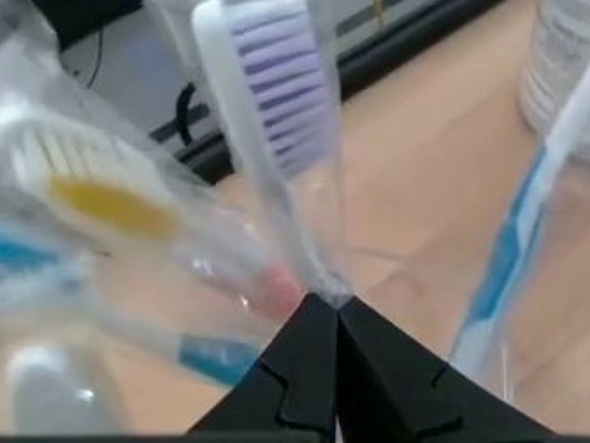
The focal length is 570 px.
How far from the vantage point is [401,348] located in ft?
0.27

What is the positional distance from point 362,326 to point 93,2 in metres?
2.37

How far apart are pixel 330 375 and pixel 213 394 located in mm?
182

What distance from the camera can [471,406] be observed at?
6.5cm

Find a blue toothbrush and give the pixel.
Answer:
[522,224]

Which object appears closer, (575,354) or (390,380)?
(390,380)

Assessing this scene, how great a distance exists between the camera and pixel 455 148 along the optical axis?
31.3 centimetres

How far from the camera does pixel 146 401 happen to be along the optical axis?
245 millimetres

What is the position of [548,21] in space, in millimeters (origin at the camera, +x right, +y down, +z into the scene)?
(117, -92, 264)

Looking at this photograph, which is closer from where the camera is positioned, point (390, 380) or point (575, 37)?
point (390, 380)

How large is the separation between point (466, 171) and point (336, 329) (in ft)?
0.76

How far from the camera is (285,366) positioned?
7.5 cm

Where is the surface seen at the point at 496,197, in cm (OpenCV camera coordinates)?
(10.0, -1.2, 28.7)

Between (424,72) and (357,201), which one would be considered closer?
(357,201)

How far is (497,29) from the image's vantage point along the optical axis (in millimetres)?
378

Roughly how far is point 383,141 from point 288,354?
26.0 centimetres

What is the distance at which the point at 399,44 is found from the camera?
36.4 centimetres

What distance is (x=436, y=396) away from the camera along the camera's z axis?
2.65 inches
